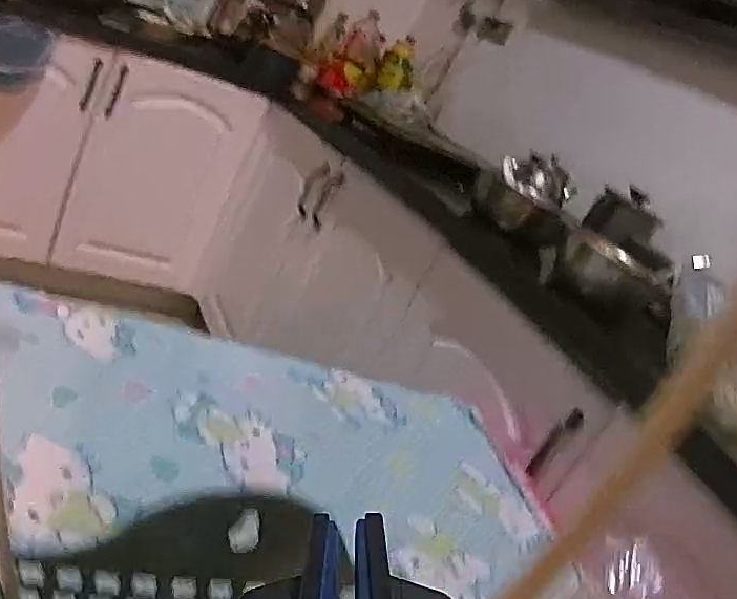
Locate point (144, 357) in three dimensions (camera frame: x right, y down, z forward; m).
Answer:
(-0.196, 0.048, 0.544)

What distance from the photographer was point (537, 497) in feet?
2.144

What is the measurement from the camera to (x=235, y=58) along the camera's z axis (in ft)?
5.381

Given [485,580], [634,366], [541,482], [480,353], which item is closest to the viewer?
[485,580]

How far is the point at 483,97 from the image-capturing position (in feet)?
5.936

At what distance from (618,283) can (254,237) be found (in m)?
0.959

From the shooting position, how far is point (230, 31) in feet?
6.073

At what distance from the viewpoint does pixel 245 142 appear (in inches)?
63.26

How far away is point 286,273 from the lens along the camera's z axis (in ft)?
4.417

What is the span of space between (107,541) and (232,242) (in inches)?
57.39

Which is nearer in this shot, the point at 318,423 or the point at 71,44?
the point at 318,423

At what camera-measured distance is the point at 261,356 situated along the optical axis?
64.7 centimetres

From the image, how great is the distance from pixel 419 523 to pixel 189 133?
50.12 inches

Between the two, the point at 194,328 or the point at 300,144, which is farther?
the point at 194,328

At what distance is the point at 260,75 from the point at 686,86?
1011mm

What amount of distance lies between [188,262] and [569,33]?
1211 mm

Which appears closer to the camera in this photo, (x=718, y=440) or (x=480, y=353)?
(x=718, y=440)

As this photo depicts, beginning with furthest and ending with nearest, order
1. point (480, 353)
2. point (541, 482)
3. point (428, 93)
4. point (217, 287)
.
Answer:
point (428, 93) → point (217, 287) → point (480, 353) → point (541, 482)

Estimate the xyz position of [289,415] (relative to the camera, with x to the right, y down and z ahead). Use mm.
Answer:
(-72, 105, 577)

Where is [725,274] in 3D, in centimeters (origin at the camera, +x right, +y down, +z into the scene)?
(69.1, -6.7, 112.2)

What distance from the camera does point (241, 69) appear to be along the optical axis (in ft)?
5.008

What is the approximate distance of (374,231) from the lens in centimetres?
111.8

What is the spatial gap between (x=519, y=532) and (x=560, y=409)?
188 mm
